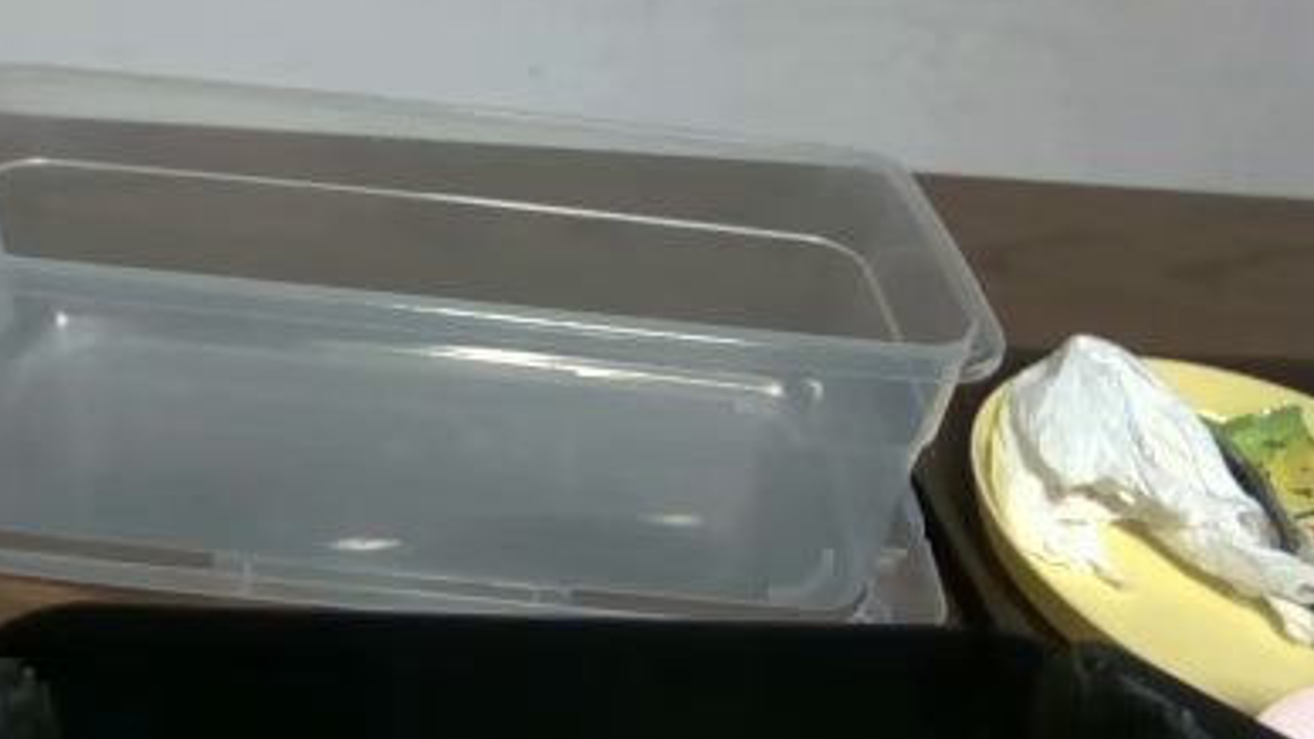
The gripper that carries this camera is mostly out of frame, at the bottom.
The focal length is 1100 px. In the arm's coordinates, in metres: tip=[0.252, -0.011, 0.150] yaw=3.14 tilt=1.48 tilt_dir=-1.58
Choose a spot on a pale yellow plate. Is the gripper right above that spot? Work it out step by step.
Pale yellow plate: pixel (1180, 622)
Going straight down, the gripper lands: below the image
Offset right in the image ≈ 0.214 m
Offset up in the image ≈ 0.172 m
Image right, in the arm's axes = (cos(yaw), sin(yaw)) = (cos(3.14), sin(3.14)) = (-1.000, 0.002)
Image up, in the arm's axes = (-sin(yaw), cos(yaw)) = (-0.002, -1.000)
Move = offset right × image right + offset up × image up = 0.214 × (-1.000, 0.002) + 0.172 × (-0.002, -1.000) = (-0.214, -0.172) m
New position = tip + move = (0.252, -0.011) + (-0.214, -0.172) = (0.038, -0.183) m
Distance to move = √((-0.214)² + (-0.172)²) = 0.275 m
Lined up (within 0.02 m)? 0.275 ≥ 0.02, so no
